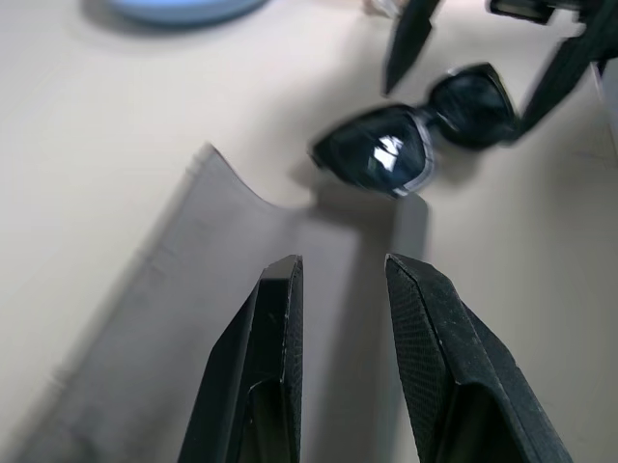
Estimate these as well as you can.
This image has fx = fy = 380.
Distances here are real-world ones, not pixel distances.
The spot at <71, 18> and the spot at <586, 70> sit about 0.422 m from each other.
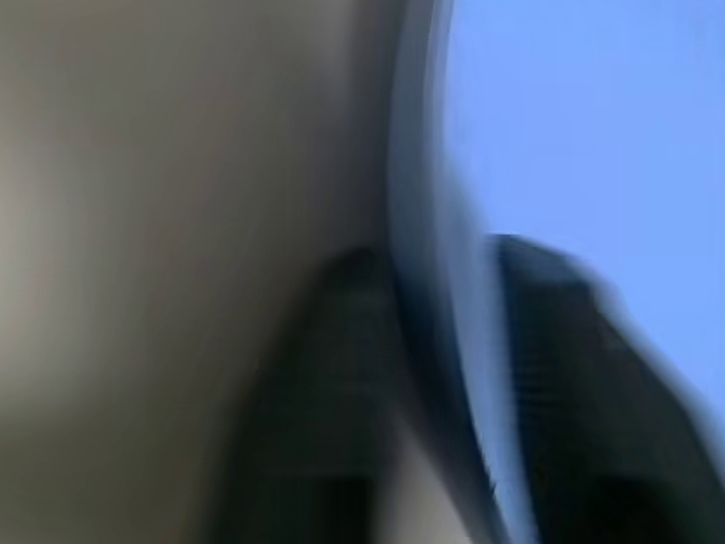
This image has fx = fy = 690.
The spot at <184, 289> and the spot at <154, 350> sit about 0.008 m from each other.
